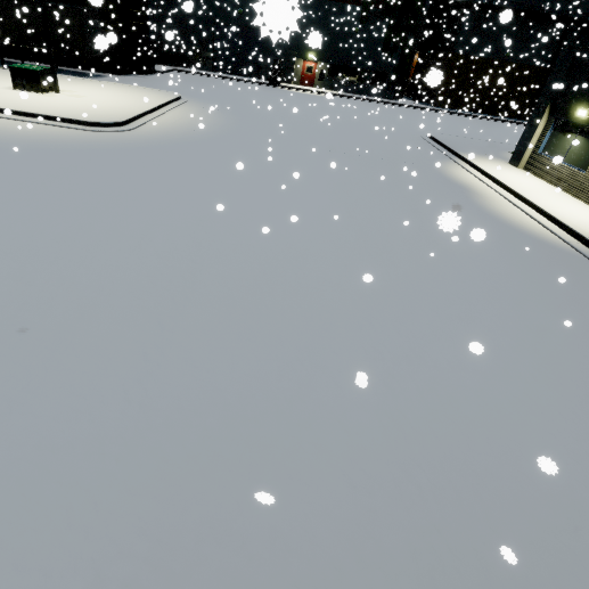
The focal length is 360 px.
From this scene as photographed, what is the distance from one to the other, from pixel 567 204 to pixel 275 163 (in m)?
10.6

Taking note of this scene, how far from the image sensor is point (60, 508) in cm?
325

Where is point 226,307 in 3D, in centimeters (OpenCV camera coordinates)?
(-113, 18, 592)

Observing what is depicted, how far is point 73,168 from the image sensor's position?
969cm

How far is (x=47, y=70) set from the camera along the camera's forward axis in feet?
51.9

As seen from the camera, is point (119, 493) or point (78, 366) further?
point (78, 366)

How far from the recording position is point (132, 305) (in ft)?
18.2

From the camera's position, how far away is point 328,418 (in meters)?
4.55

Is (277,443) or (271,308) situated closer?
(277,443)

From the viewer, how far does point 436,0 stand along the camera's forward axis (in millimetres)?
40565

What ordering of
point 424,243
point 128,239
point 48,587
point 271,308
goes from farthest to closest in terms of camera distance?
point 424,243, point 128,239, point 271,308, point 48,587

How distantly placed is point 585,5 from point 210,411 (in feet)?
160

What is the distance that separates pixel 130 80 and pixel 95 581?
30292 millimetres

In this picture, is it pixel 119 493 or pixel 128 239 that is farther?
pixel 128 239

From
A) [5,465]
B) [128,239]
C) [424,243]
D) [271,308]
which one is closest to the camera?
[5,465]

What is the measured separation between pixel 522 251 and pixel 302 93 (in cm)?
2974

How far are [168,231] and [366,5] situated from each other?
37420 mm

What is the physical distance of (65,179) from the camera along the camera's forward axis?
8978 mm

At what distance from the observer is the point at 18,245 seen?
6300 millimetres

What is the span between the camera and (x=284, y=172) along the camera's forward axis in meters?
12.3

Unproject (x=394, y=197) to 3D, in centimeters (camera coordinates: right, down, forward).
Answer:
(324, -321, 1192)

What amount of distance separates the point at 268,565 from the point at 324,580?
48cm

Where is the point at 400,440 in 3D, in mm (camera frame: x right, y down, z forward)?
(1226, 1688, 4505)
